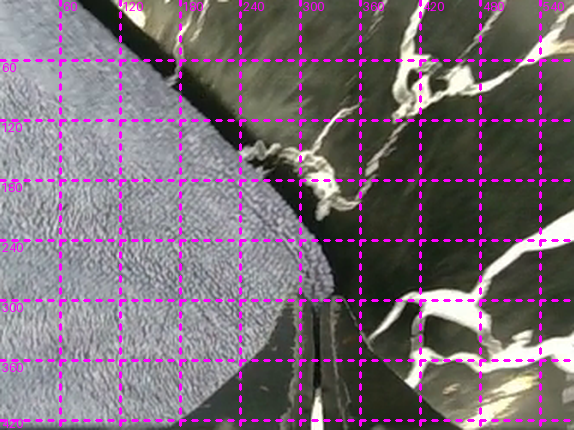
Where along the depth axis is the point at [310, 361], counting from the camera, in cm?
The point at [310, 361] sits about 10.8 centimeters away.
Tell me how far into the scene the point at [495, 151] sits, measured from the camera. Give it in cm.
Maybe 15.1 centimeters.
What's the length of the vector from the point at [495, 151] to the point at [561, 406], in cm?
Just about 6.4 centimeters.
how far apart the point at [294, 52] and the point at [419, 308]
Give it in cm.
6.6 centimeters
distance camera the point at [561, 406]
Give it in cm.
Looks like 15.8 centimeters.
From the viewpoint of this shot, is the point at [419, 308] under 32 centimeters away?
yes
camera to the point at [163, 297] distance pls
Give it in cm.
Around 16.6 centimeters.
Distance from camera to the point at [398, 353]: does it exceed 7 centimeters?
yes
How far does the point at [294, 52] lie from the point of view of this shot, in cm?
I'd say 15.4 centimeters.
